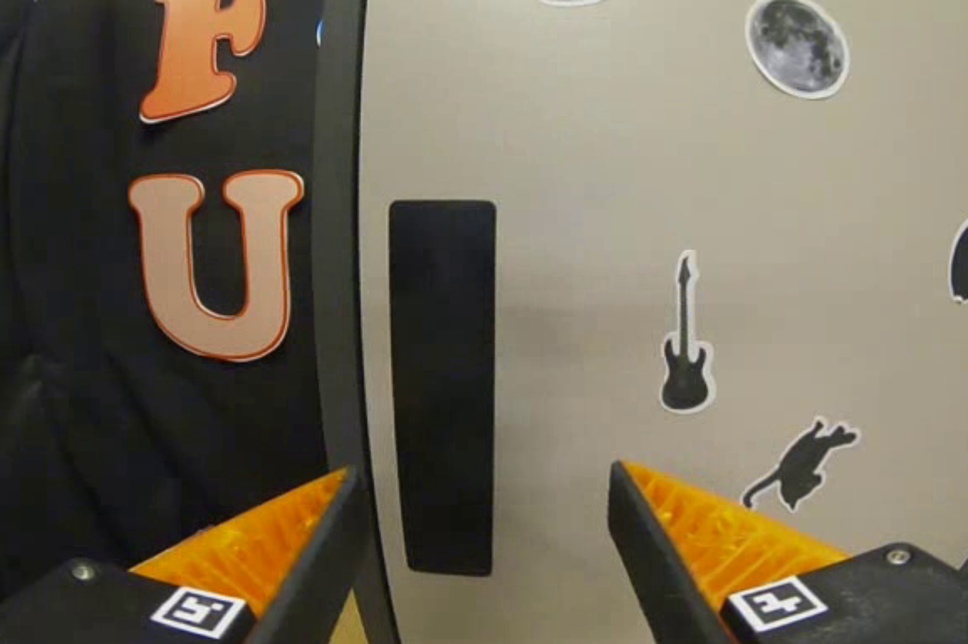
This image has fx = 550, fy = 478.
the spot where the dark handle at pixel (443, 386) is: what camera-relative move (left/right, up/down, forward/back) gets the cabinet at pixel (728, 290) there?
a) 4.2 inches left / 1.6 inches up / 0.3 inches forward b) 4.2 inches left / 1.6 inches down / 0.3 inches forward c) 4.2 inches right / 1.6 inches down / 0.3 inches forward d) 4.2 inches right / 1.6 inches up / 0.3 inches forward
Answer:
b
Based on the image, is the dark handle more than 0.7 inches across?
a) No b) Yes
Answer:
b
